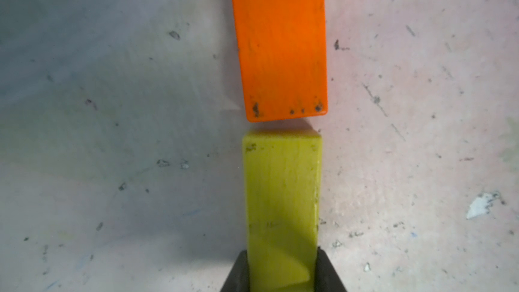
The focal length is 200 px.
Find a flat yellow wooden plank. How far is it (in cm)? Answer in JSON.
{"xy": [282, 190], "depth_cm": 7.3}
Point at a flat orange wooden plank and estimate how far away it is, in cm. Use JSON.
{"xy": [281, 34], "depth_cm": 6.4}
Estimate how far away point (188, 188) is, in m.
0.088
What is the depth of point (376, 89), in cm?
8.1
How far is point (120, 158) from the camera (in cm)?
8.4
